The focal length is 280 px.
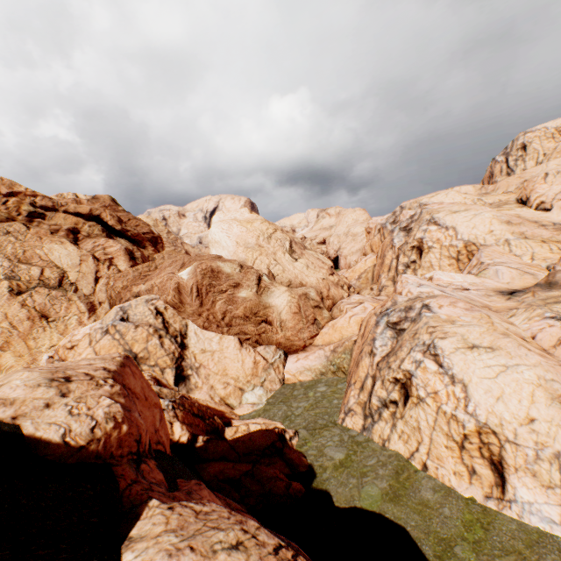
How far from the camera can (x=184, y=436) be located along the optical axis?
15.5m

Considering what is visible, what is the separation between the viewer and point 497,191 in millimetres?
51719

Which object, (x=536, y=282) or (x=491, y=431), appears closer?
(x=491, y=431)

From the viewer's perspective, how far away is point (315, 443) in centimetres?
1728

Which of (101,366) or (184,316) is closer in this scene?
(101,366)

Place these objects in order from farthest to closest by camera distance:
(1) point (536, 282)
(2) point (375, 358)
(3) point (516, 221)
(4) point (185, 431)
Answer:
1. (3) point (516, 221)
2. (1) point (536, 282)
3. (2) point (375, 358)
4. (4) point (185, 431)

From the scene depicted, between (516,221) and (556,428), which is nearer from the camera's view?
(556,428)

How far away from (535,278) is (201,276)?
30233 millimetres

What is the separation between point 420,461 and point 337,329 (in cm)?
1739

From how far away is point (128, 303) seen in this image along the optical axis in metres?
27.4

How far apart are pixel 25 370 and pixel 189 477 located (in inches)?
221

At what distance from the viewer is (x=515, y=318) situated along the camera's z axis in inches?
645

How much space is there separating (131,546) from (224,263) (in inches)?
1100

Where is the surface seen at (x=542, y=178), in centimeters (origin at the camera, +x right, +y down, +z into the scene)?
(3661, -1429, 3925)

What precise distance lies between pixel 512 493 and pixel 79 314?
36439 mm

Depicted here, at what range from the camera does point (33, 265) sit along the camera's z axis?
2997 cm

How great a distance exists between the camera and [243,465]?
49.3ft

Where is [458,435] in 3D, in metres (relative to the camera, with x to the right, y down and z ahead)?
(7.83, 6.80, 12.32)

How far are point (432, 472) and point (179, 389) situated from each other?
20.0 meters

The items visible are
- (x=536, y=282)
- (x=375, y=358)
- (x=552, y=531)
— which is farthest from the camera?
(x=536, y=282)

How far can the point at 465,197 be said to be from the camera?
48094 millimetres

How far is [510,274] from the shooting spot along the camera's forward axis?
24359 millimetres

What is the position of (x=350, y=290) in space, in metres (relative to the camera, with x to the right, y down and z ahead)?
(10.48, 1.52, 42.19)
